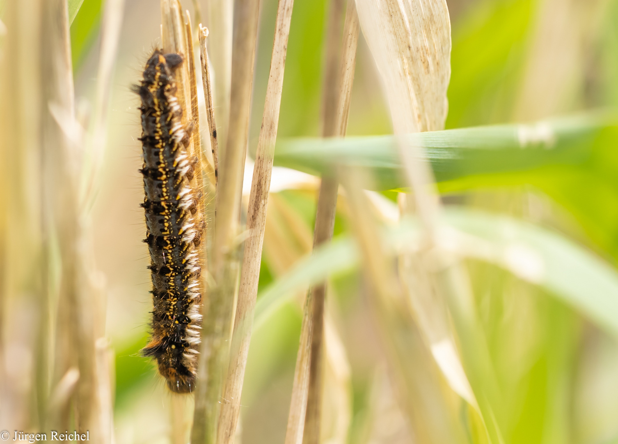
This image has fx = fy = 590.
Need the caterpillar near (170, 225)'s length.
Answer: 62mm
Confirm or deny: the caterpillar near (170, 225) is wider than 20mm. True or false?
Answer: False
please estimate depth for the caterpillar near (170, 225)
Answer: 106mm
